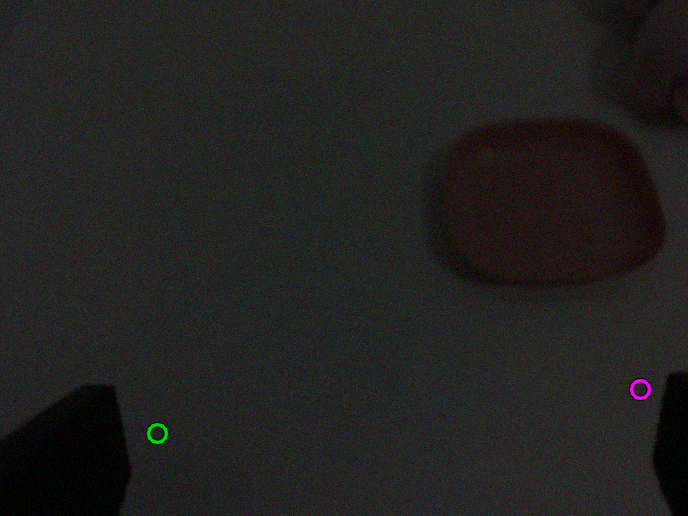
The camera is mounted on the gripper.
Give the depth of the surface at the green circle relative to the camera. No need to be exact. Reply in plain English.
The distance between the camera and the surface at the green circle comes out to 0.37 m.

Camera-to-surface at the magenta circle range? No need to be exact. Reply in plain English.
The range from the camera to the surface at the magenta circle is 0.37 m.

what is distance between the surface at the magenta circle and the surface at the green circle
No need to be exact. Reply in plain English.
As the crow flies, the surface at the magenta circle to the surface at the green circle is 0.27 m.

